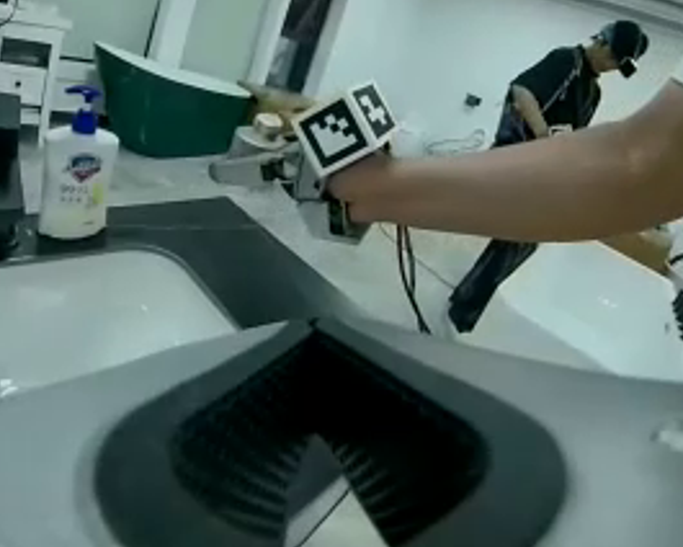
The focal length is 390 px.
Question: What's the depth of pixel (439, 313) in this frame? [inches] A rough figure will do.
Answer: about 85 in

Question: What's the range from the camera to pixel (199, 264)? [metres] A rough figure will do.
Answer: about 0.53 m

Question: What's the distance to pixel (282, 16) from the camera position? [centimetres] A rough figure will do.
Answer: about 302 cm

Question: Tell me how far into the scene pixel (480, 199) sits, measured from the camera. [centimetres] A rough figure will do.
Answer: about 36 cm

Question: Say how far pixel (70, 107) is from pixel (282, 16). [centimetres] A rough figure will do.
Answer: about 207 cm

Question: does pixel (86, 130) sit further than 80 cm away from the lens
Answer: no

